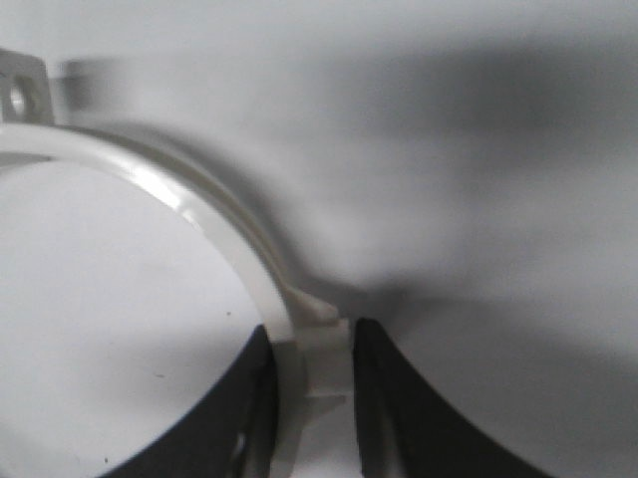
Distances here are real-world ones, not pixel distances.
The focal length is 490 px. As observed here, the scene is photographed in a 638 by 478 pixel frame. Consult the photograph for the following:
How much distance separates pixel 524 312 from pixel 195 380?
0.088 m

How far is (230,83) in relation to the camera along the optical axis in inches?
4.62

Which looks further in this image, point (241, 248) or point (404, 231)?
point (404, 231)

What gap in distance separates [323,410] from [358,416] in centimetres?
5.3

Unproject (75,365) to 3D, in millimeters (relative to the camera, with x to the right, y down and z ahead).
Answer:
(-67, 38, 137)

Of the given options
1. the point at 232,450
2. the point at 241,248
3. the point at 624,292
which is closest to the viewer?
the point at 232,450

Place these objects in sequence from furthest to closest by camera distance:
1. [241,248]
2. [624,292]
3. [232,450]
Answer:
[624,292] > [241,248] > [232,450]

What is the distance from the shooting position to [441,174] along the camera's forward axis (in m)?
0.117

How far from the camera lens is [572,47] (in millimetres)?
110

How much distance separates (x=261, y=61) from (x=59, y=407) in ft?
0.362

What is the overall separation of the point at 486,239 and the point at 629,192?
0.109ft

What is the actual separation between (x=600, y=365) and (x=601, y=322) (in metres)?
0.011

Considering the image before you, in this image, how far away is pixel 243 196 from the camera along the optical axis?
122 mm

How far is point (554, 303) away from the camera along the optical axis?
12.0 cm

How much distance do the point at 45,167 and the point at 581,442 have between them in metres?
0.154

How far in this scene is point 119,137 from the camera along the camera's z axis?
111 mm

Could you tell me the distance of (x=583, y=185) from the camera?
11.5 cm

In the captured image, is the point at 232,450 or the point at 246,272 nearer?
the point at 232,450

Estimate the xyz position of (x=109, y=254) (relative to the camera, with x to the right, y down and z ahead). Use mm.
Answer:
(-54, 7, 130)

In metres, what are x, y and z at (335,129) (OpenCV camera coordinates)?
(0.005, -0.023, 0.117)

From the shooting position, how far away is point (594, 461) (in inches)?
5.00

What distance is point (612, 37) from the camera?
108mm

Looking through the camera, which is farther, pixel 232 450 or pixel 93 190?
pixel 93 190
